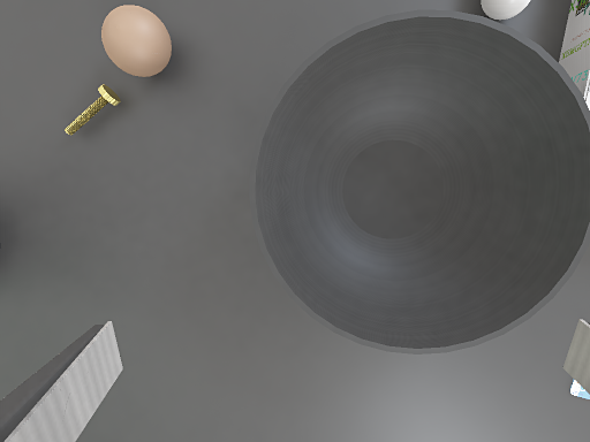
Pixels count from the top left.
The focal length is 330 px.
* **depth reading for pixel column 573, row 394:** 22.2 cm.
* **depth reading for pixel column 542, row 360:** 22.3 cm.
* **depth reading for the bolt at column 93, row 108:** 22.7 cm.
* **depth reading for the ball at column 136, row 40:** 19.2 cm.
* **depth reading for pixel column 422, row 108:** 20.3 cm.
* **depth reading for pixel column 393, row 146:** 21.5 cm.
* **pixel column 136, row 154 camera distance:** 23.6 cm.
